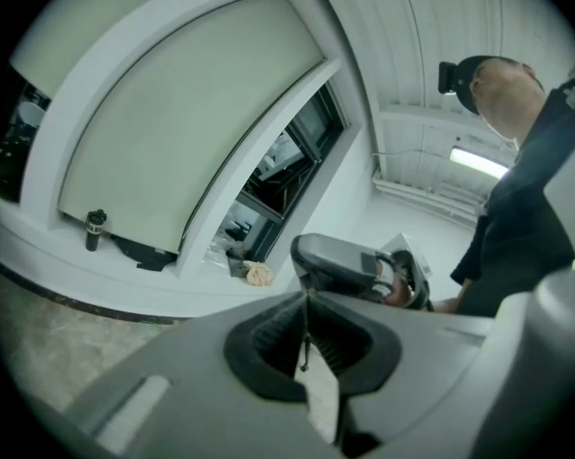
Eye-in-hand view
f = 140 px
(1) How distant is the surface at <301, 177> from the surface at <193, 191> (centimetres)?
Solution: 104.0cm
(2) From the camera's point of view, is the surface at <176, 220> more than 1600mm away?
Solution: Nope
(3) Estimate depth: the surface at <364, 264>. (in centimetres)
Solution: 11.7cm
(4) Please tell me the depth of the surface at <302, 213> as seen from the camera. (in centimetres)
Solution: 136.0cm
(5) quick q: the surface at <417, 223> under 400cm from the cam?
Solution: Yep
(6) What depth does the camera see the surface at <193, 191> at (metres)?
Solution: 0.729m
